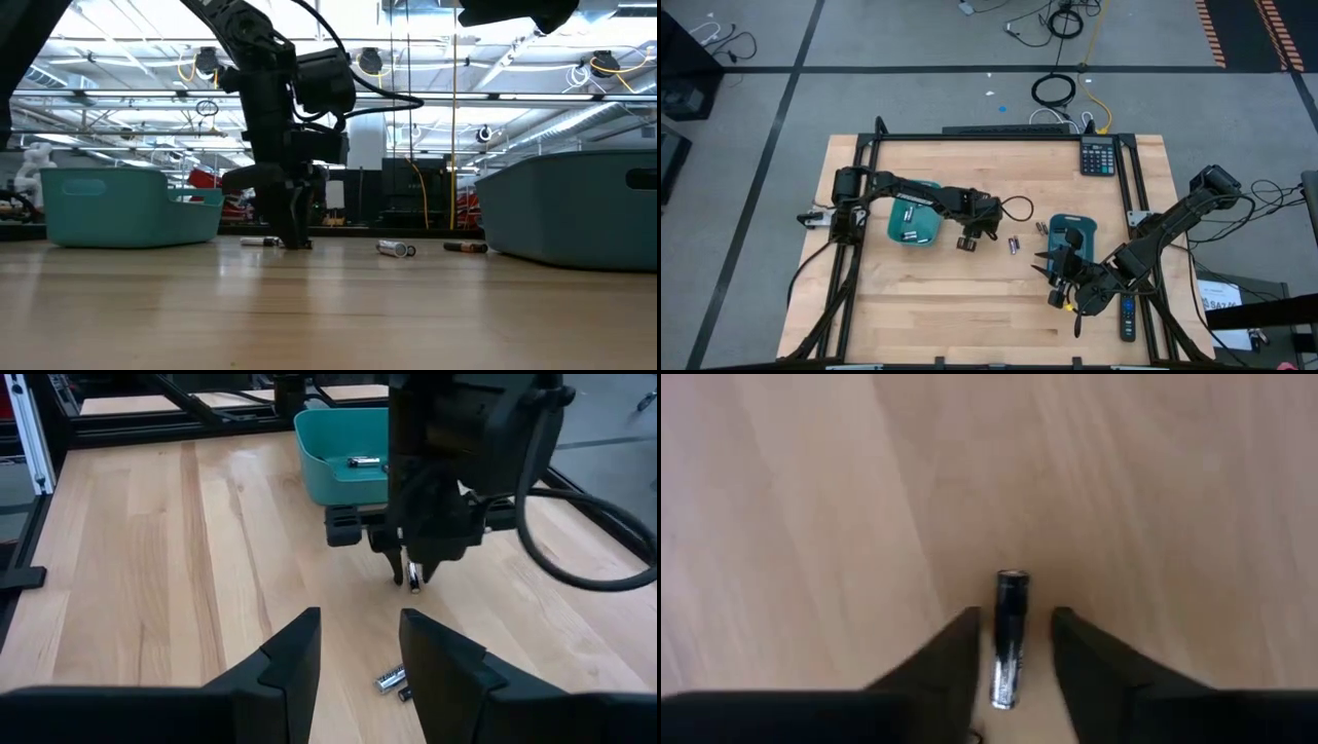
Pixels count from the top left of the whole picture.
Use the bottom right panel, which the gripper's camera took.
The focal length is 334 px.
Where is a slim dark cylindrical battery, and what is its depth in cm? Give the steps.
Position in the image: (1009, 639)
Endpoints: (1006, 710), (1013, 571)
Apparent span = √((1013 - 1006)² + (710 - 571)²) = 139 px
Real span ≈ 3.9 cm
Depth = focal length × real span / apparent span = 334 × 3.9 / 139 = 9.4 cm
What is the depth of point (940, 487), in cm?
8.7
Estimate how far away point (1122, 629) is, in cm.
8.6
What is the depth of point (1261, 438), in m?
0.07
